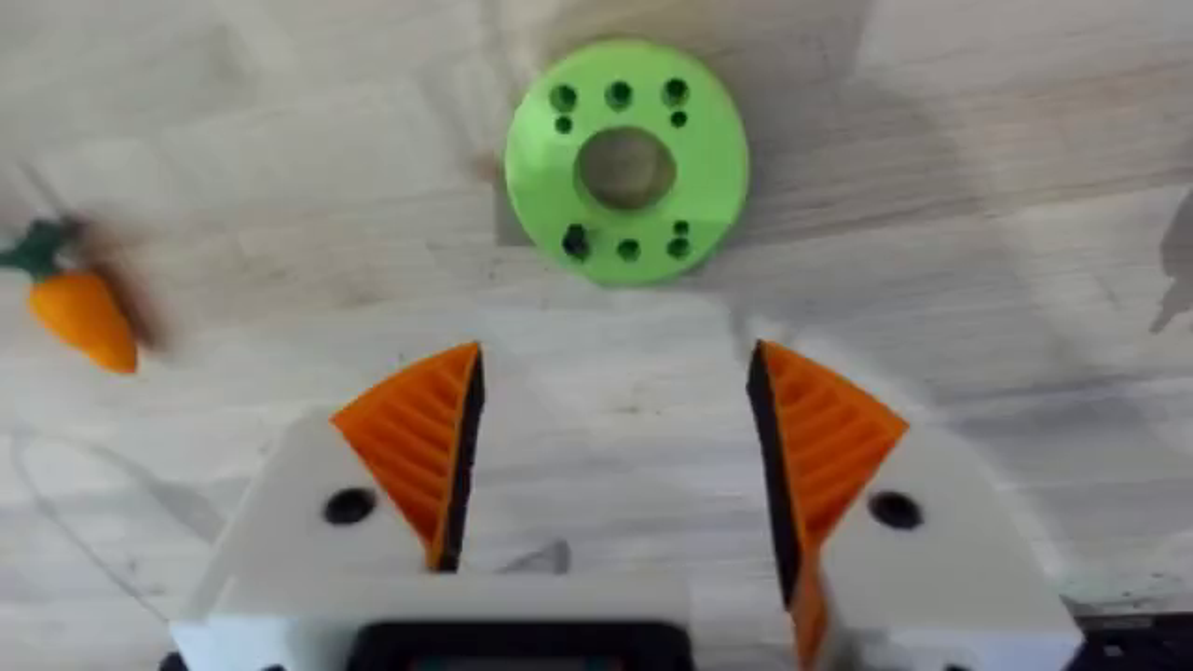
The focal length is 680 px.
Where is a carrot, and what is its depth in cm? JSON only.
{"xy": [71, 304], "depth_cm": 30.1}
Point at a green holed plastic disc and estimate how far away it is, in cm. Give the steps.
Position in the image: (627, 84)
Opposite edges: (627, 40), (627, 284)
Size in pixels = 284 - 40 = 244 px
Real size ≈ 8.8 cm
Depth = focal length * real size / size in pixels = 680 * 8.8 / 244 = 24.5 cm
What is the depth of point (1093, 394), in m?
0.29
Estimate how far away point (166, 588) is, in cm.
44.2
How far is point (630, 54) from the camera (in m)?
0.22
